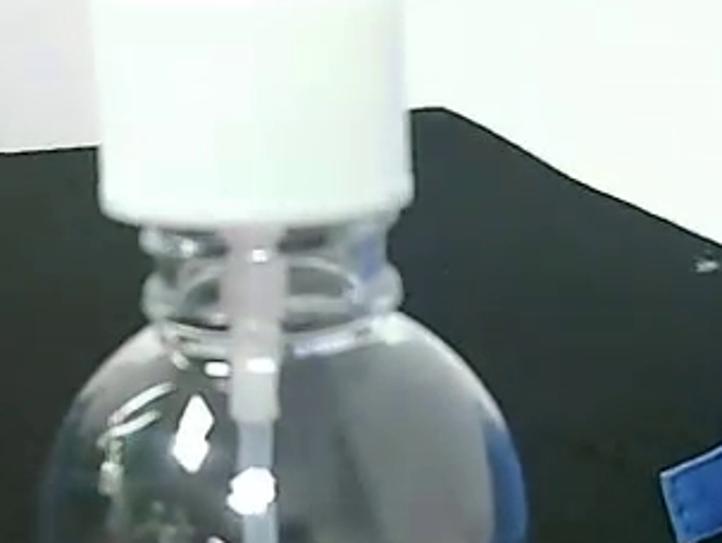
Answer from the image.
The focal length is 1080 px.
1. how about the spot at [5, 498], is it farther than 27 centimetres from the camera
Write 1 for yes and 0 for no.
0
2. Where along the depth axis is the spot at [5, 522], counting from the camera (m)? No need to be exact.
The spot at [5, 522] appears at a camera distance of 0.20 metres.
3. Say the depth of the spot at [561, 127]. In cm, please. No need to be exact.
The camera sees the spot at [561, 127] at a depth of 50 centimetres.
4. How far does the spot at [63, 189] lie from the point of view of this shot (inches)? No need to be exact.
The spot at [63, 189] is at a depth of 13 inches.
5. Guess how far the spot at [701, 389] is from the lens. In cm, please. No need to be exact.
Relative to the camera, the spot at [701, 389] sits at a depth of 28 centimetres.
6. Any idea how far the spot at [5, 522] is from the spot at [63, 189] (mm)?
The direct distance between the spot at [5, 522] and the spot at [63, 189] works out to 163 millimetres.
